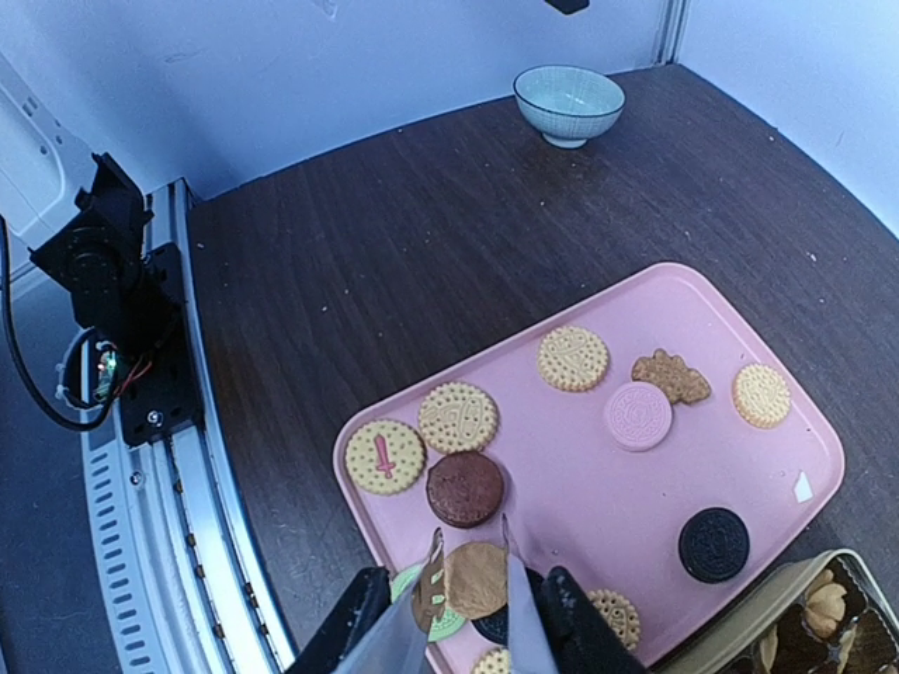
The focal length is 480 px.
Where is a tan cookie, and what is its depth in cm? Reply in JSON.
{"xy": [457, 414], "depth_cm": 29.1}
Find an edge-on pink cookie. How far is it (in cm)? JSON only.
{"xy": [638, 407], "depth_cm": 28.5}
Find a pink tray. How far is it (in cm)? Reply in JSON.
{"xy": [597, 509], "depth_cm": 26.2}
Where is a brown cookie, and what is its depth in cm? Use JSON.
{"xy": [663, 371], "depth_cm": 29.9}
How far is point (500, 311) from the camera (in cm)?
34.9
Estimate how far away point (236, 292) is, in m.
0.370
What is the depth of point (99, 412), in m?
0.308
